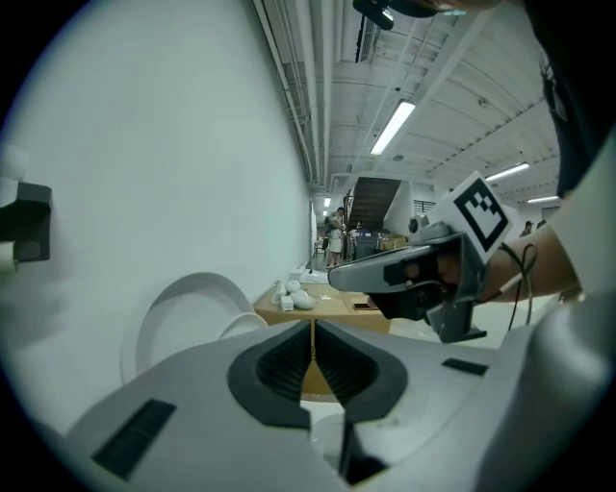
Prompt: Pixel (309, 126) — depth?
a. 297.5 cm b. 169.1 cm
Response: b

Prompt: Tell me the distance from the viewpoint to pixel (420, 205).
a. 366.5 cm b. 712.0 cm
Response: a

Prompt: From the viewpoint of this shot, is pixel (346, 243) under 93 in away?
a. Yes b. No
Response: b

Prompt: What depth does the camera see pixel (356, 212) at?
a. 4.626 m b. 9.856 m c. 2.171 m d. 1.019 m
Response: a

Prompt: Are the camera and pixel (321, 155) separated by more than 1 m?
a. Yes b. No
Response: a

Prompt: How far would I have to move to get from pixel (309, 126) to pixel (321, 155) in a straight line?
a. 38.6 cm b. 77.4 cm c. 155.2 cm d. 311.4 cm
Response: b

